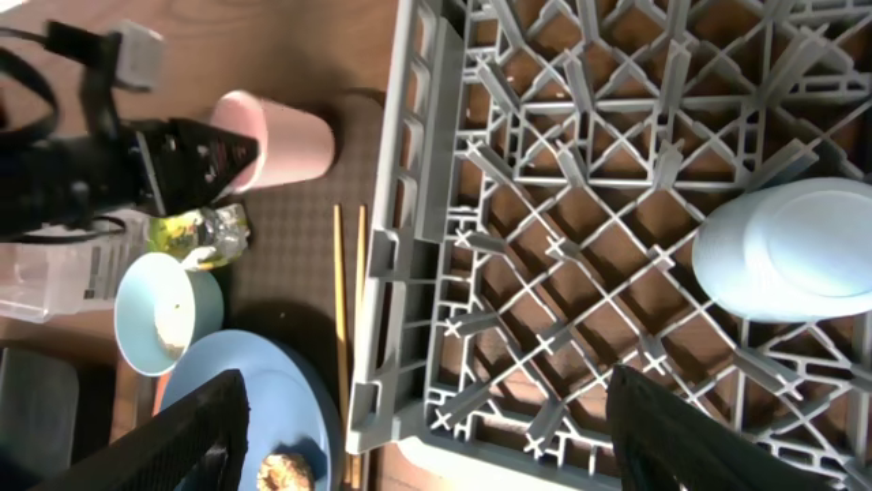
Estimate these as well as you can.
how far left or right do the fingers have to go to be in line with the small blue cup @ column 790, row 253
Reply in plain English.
Estimate: 6 inches to the right.

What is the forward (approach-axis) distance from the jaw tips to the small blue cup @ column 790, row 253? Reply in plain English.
Still 4 inches.

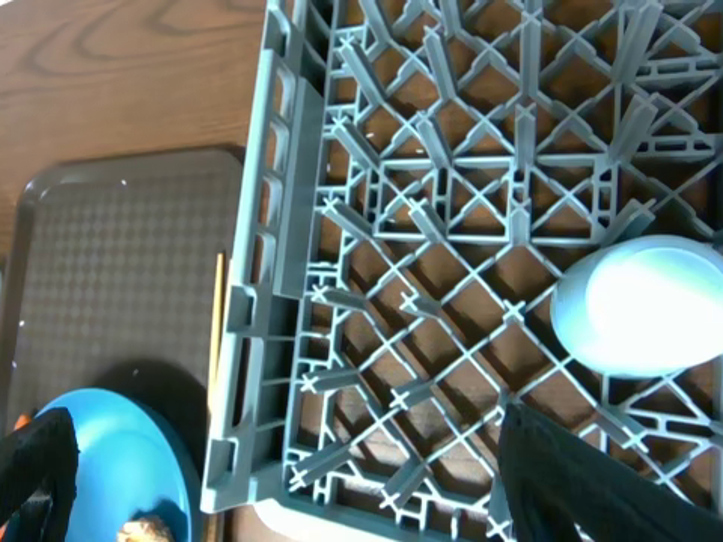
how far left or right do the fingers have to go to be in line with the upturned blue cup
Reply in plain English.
Estimate: 6 inches to the right.

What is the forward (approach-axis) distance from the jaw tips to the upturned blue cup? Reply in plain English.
Still 4 inches.

